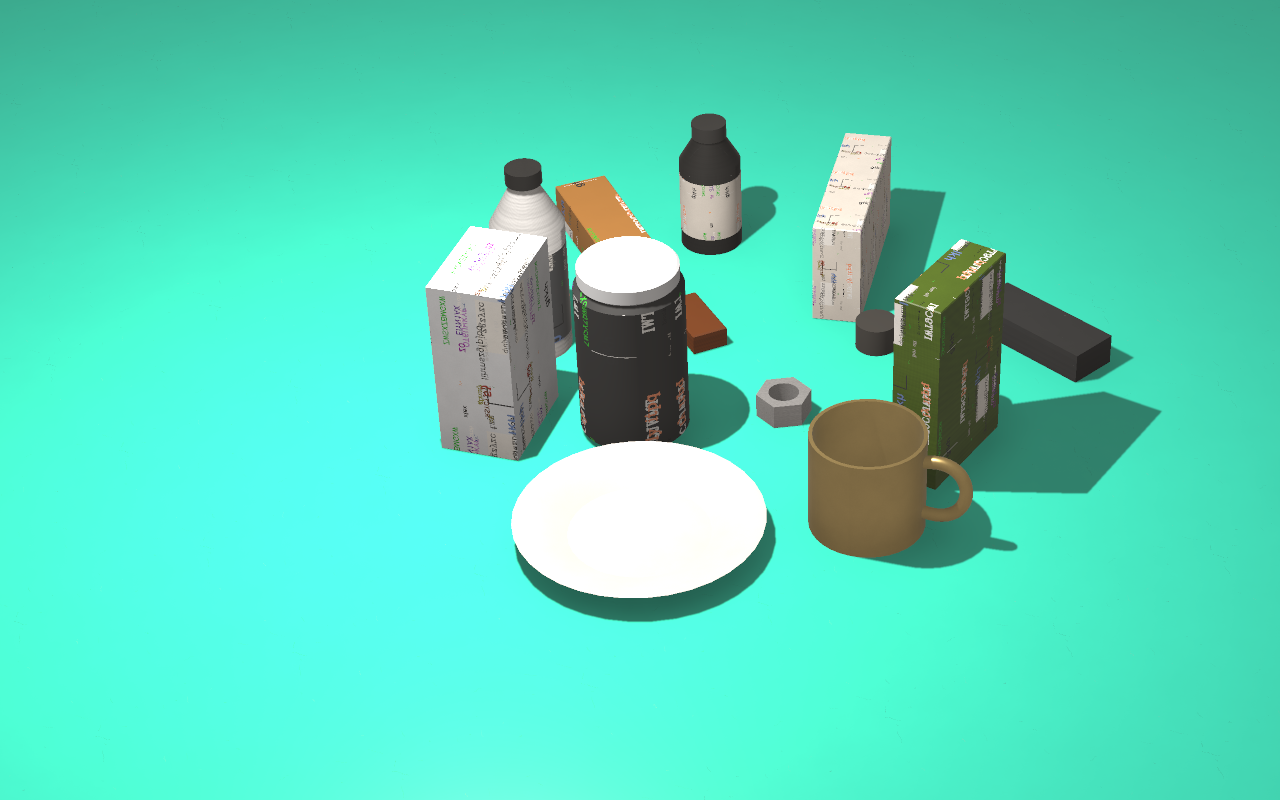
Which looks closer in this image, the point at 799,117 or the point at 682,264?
the point at 682,264

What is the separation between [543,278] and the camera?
2004 mm

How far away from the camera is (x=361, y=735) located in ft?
5.789

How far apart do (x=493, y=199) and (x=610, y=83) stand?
0.237 metres

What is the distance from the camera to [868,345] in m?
2.109

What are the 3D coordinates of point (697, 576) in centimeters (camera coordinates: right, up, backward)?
(4.2, -12.8, -186.8)

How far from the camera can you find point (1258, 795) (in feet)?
5.522

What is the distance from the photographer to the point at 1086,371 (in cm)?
207.5

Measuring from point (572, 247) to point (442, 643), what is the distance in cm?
53.5

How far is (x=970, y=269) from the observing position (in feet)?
6.285

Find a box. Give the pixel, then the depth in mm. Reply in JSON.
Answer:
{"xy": [851, 227], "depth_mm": 2108}

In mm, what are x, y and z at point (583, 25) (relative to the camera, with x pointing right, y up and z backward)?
(-57, 380, -2617)

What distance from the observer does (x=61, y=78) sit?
8.425 feet

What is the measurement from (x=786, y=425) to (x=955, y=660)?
303 mm

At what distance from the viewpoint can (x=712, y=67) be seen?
2533 mm

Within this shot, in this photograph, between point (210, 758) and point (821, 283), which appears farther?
point (821, 283)

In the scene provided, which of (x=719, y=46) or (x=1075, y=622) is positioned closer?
(x=1075, y=622)

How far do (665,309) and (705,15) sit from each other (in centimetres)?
75.3
